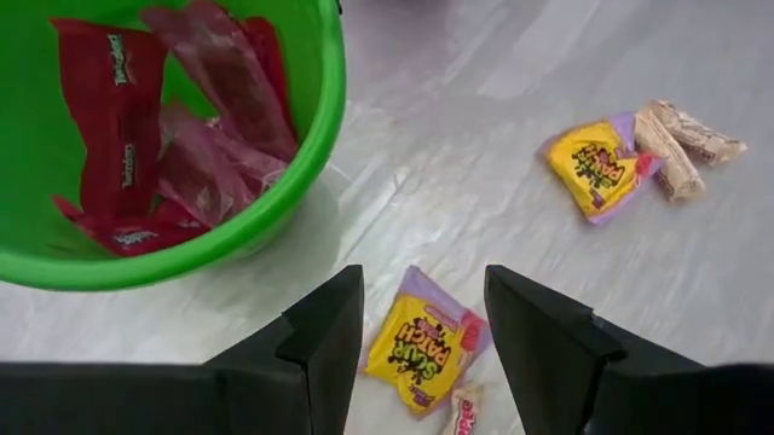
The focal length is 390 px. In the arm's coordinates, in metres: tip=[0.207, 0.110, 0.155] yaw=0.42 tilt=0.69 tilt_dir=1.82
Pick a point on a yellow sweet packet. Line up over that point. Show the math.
Yellow sweet packet: at (416, 351)
Spot straight below the gripper: (373, 327)
Gap right in the image: about 0.025 m
Gap up in the image: about -0.015 m
Image right, in the arm's axes = (cos(yaw), sin(yaw)) = (cos(0.42), sin(0.42)) = (0.913, 0.408)
Image up, in the arm's axes = (-sin(yaw), cos(yaw)) = (-0.408, 0.913)
Move = gap right * image right + gap up * image up = 0.025 * (0.913, 0.408) + (-0.015) * (-0.408, 0.913) = (0.029, -0.003) m
Goal = tip + move = (0.207, 0.110) + (0.029, -0.003) = (0.236, 0.107) m
Length of the move = sqrt(0.029^2 + (-0.003)^2) = 0.029 m
Lined up already (within 0.02 m)? 0.029 >= 0.02, so no
